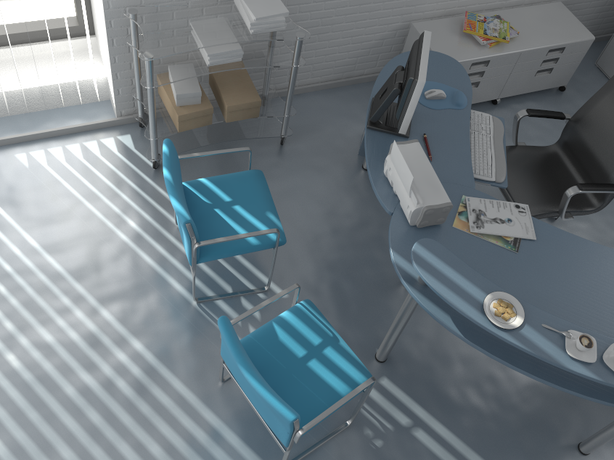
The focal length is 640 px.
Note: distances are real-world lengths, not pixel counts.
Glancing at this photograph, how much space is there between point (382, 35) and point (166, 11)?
154 cm

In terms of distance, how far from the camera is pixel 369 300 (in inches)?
136

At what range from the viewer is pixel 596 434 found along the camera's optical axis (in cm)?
301

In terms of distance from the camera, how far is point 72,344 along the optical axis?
121 inches

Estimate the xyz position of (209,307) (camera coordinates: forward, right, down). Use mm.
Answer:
(3291, -499, 394)

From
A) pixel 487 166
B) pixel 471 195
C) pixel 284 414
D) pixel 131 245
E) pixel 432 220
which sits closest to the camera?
pixel 284 414

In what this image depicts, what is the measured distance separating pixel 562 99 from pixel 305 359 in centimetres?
307

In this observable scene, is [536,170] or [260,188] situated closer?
[260,188]

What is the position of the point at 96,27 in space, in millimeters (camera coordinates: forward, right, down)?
(3788, -1251, -1208)

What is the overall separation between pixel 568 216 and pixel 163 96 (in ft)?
7.61

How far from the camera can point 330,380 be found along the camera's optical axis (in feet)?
8.95

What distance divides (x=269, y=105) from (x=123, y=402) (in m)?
1.84

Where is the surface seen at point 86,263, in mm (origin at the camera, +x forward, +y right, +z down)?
(3330, -1142, 175)

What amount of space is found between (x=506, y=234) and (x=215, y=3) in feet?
6.27

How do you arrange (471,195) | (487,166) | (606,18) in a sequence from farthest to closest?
(606,18) > (487,166) > (471,195)

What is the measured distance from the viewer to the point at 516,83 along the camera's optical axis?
4432 mm

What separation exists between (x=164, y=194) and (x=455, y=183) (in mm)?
1643

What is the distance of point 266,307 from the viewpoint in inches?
131

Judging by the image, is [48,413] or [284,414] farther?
[48,413]

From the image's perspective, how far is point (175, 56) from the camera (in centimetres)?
336

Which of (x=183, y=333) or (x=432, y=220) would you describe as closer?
(x=432, y=220)

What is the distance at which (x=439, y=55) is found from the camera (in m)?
3.55

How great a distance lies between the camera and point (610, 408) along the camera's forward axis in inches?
130
